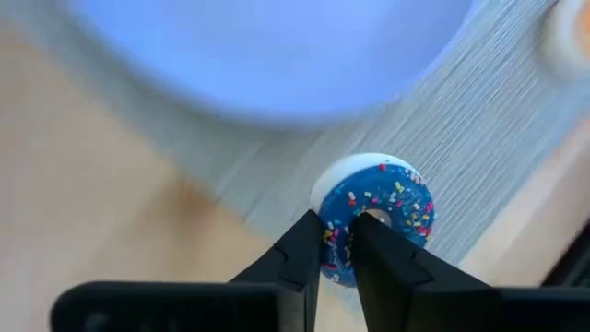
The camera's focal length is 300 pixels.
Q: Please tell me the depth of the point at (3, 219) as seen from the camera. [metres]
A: 0.118 metres
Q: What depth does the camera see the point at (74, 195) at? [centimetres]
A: 12.4 centimetres
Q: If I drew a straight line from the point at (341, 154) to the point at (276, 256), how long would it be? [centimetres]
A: 9.3 centimetres
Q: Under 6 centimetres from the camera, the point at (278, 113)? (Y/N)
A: N
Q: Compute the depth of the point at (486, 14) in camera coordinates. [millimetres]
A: 168 millimetres
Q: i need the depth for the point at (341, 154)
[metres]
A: 0.152 metres
